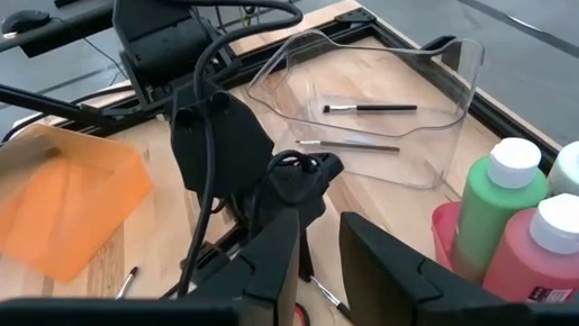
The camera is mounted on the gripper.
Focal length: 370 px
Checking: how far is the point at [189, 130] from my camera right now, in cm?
23.0 cm
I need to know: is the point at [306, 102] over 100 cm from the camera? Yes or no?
No
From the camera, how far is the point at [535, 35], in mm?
1988 mm
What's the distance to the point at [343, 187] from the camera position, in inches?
17.9 in
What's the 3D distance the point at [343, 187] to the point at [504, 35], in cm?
208.8 cm
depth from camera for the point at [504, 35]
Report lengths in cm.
204.3 cm
